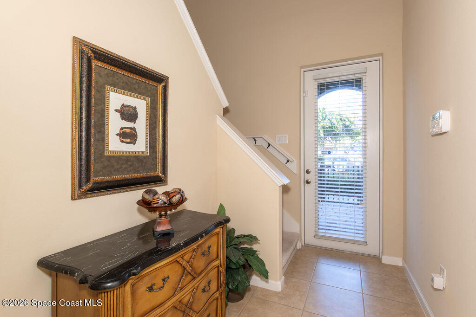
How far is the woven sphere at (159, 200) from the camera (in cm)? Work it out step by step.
Edges: (151, 201), (168, 201)
Real size ≈ 9.6 cm
Size in the image = 168 - 151 = 17 px
Focal length ≈ 220 px
Distance = focal length * real size / size in the image = 220 * 9.6 / 17 = 124.2 cm
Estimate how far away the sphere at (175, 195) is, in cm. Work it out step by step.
Edges: (167, 196), (185, 196)
Real size ≈ 10.4 cm
Size in the image = 185 - 167 = 18 px
Distance = focal length * real size / size in the image = 220 * 10.4 / 18 = 127.1 cm
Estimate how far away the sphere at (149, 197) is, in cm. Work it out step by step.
Edges: (153, 188), (144, 203)
Real size ≈ 10.3 cm
Size in the image = sqrt((153 - 144)^2 + (203 - 188)^2) = 17 px
Distance = focal length * real size / size in the image = 220 * 10.3 / 17 = 133.3 cm
